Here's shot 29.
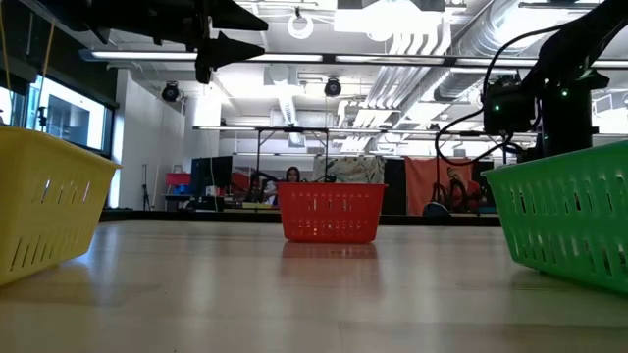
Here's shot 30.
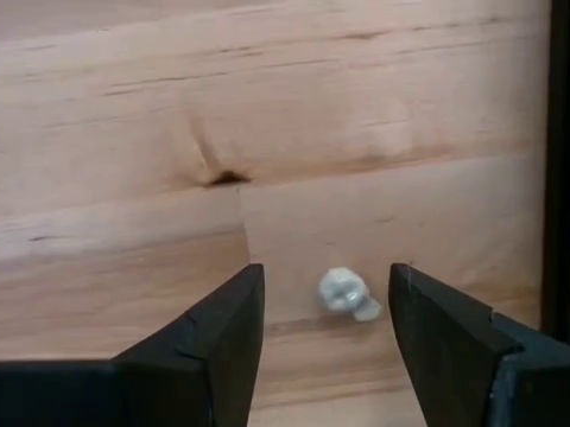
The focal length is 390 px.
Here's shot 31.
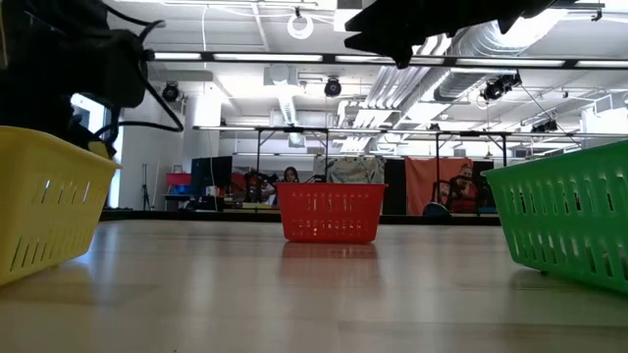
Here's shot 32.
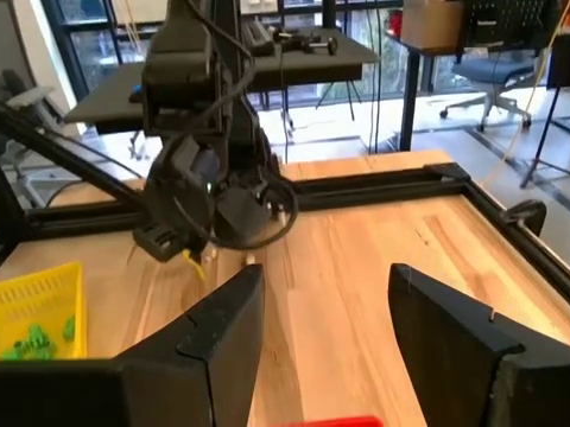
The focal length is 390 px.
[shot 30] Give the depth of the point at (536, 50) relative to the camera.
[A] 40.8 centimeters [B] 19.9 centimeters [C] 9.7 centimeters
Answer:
C
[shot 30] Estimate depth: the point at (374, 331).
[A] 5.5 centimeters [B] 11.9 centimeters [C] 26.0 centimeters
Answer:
B
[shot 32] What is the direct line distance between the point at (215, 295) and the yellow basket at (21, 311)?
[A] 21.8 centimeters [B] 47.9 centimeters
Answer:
B
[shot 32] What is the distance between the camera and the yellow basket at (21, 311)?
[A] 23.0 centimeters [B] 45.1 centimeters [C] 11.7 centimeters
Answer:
B
